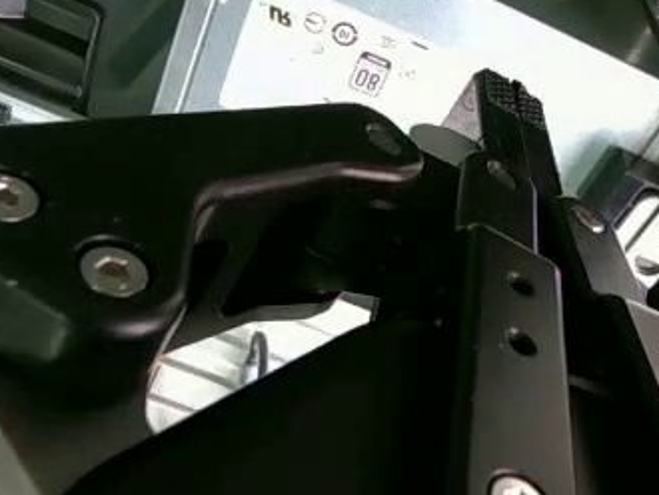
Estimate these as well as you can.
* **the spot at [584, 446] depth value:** 83 millimeters.
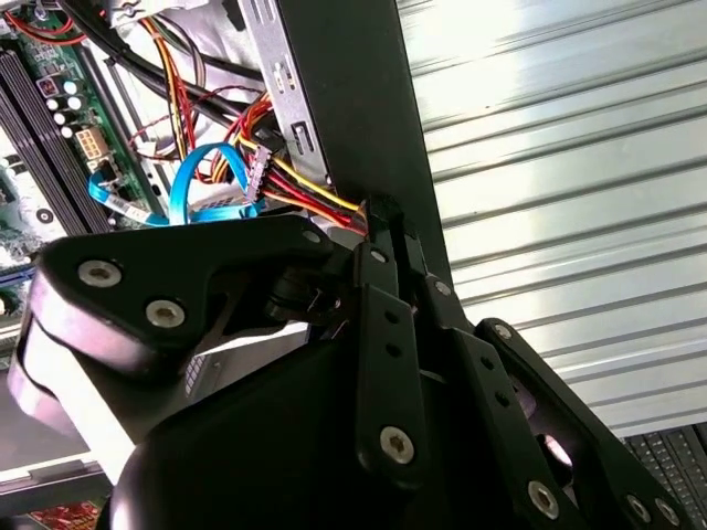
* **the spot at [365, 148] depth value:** 155 millimeters.
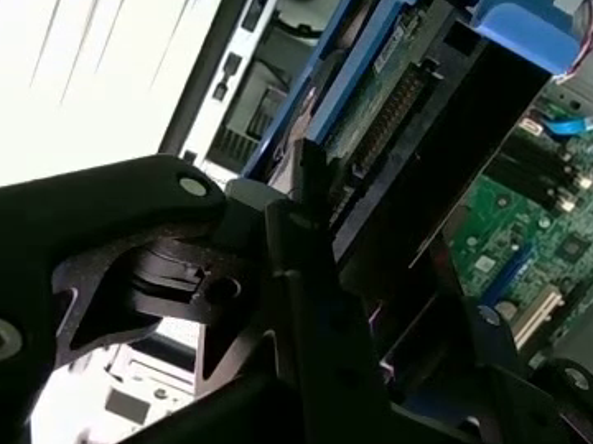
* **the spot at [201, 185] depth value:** 111 millimeters.
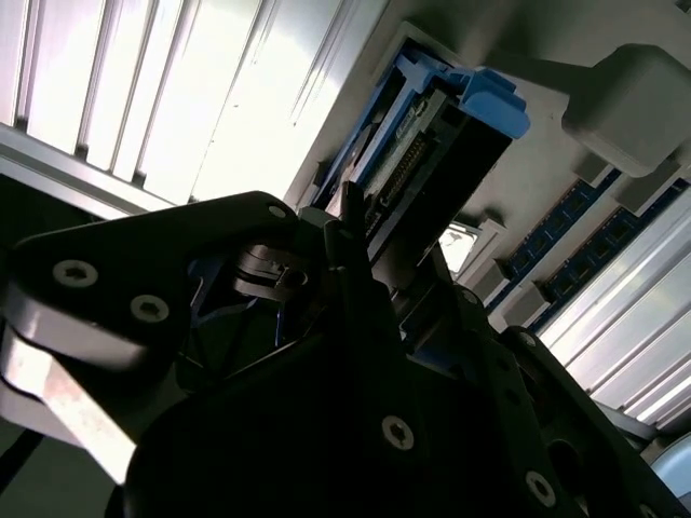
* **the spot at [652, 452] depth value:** 375 millimeters.
